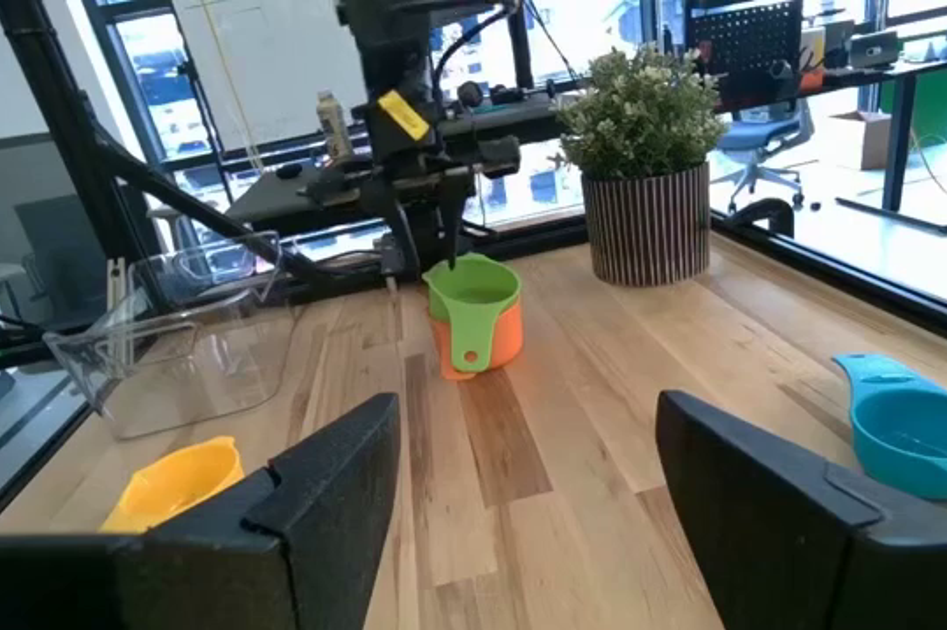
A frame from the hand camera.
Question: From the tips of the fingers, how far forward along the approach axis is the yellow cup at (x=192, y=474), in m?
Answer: around 0.225m

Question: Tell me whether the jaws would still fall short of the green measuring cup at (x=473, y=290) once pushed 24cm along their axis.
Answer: yes

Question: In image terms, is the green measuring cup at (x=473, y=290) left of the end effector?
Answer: yes

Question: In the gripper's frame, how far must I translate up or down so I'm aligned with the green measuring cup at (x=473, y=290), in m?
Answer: 0.102m down

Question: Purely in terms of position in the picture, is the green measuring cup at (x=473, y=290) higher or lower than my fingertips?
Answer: higher

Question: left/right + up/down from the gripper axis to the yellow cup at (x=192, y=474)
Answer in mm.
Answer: 206mm to the left, 177mm down

